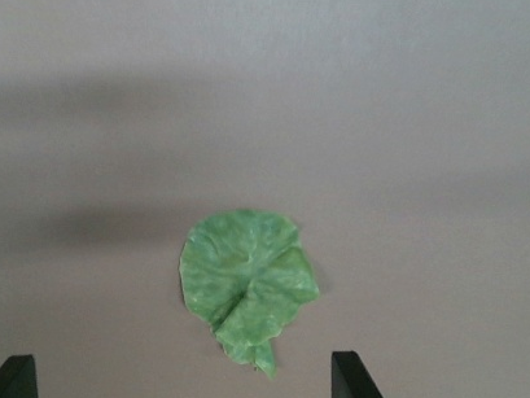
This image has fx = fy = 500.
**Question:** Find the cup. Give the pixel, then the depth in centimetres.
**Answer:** No cup in view, so I can't say.

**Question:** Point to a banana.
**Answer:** I don't see a banana.

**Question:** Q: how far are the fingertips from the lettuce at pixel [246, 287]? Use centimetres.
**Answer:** Around 23.5 centimetres

